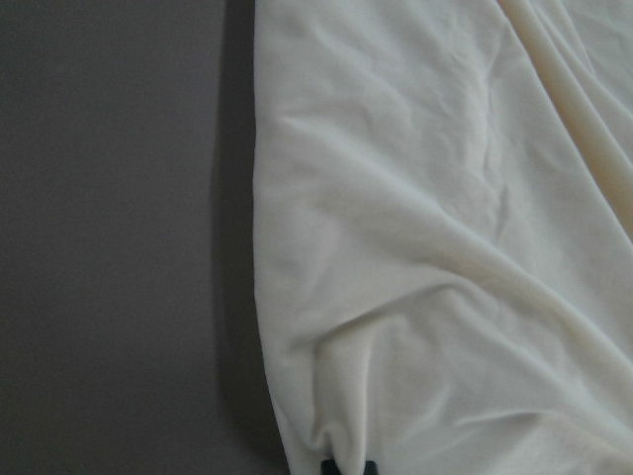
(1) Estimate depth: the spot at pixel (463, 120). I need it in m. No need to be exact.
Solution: 0.20 m
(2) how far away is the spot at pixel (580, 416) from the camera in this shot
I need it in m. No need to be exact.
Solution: 0.19 m
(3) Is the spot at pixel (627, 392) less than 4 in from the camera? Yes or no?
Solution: no
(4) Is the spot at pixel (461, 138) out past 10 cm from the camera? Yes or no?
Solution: yes
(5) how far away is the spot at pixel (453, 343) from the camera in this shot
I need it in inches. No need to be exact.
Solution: 7 in
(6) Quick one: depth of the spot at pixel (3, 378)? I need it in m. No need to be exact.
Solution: 0.14 m
